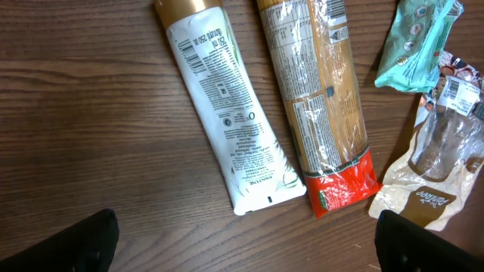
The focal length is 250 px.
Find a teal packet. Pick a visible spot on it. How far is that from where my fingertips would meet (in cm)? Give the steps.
Where the fingertips would meet: pixel (240, 223), depth ≈ 9.5 cm
Teal packet: pixel (426, 17), depth ≈ 26.0 cm
Ahead = object depth - fingertip depth = 26.0 - 9.5 = 16.5 cm
Right of the fingertips ≈ 19.7 cm
Down from the fingertips ≈ -16.1 cm
Distance = sqrt(ahead^2 + right^2 + down^2) = sqrt(16.5^2 + 19.7^2 + (-16.1)^2) = 30.3 cm
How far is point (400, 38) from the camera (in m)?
0.268
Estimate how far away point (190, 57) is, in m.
0.184
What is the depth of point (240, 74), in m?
0.191
